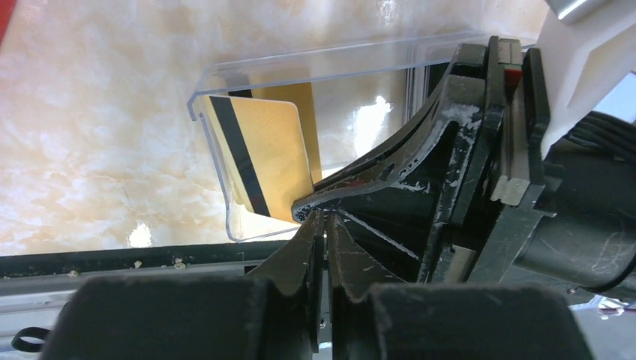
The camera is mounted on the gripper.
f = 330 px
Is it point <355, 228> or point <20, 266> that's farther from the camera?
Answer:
point <20, 266>
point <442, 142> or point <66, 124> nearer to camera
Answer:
point <442, 142>
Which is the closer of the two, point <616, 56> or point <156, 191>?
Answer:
point <616, 56>
